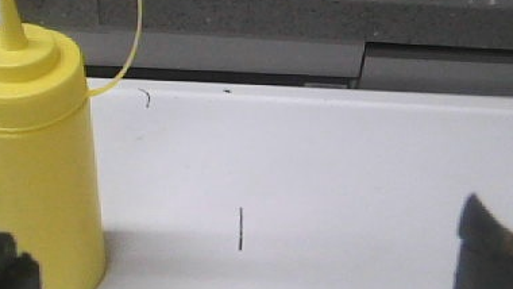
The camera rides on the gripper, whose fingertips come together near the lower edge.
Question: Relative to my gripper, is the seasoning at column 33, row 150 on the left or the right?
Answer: left

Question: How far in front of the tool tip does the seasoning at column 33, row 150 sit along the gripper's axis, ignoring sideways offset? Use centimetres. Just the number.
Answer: 19.0

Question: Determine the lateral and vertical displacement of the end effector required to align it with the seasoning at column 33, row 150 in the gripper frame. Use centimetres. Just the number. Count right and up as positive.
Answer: [-9.8, -6.6]

